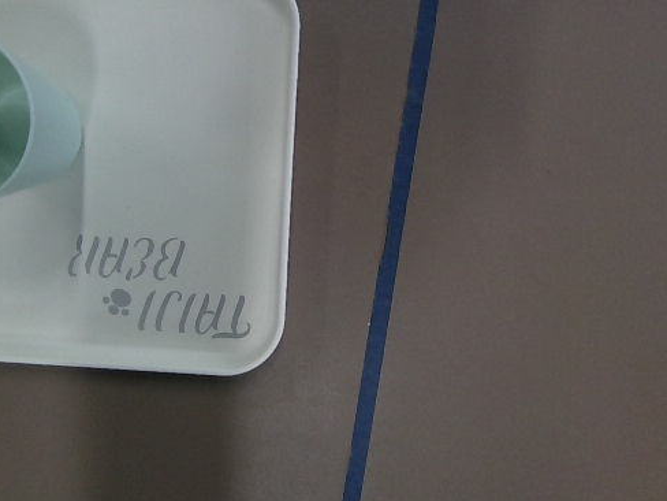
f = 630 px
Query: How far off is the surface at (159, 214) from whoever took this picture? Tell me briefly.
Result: Approximately 0.350 metres.
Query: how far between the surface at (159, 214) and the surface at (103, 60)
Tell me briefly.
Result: Somewhere around 0.090 metres.
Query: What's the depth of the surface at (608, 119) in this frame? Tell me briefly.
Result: Looks like 0.351 metres.
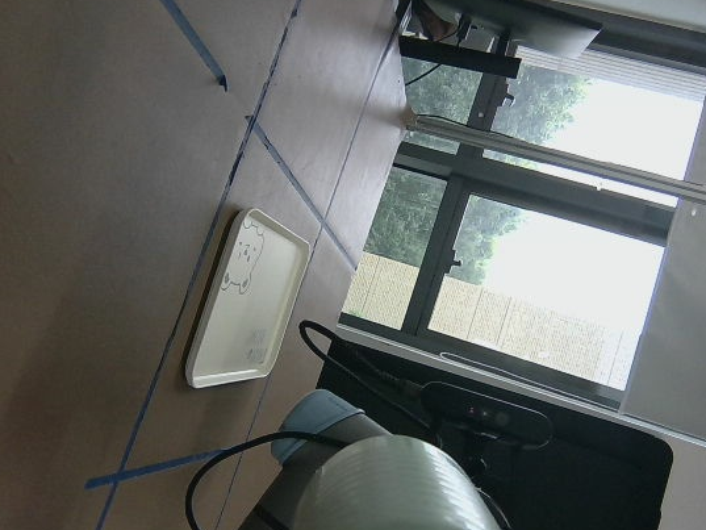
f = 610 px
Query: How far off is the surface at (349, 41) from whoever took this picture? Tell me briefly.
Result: Approximately 0.905 metres.
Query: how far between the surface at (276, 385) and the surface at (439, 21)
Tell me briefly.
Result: Somewhere around 0.773 metres.
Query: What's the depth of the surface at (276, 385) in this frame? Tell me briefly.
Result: Looks like 1.083 metres.
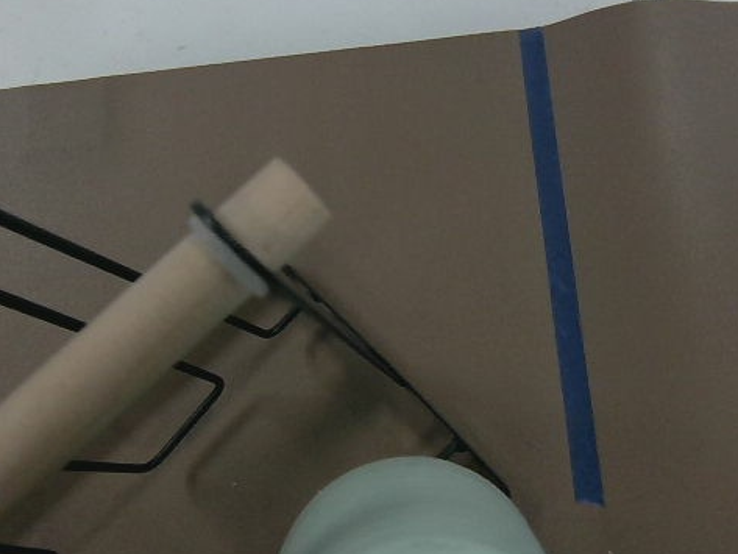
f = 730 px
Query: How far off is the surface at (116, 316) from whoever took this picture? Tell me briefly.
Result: Approximately 0.110 metres.
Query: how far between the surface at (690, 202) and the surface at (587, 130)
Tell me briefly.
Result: Somewhere around 0.049 metres.
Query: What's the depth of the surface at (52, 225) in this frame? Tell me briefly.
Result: Looks like 0.317 metres.
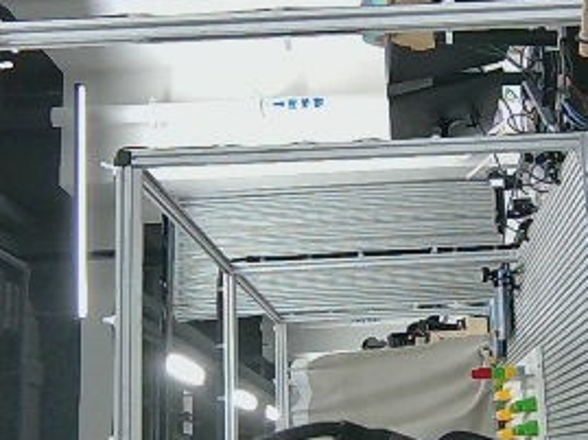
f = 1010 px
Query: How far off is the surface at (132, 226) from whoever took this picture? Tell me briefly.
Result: Approximately 2.052 metres.
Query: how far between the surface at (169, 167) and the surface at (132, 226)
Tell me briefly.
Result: Somewhere around 0.143 metres.
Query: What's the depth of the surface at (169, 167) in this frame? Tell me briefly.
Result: Looks like 2.093 metres.
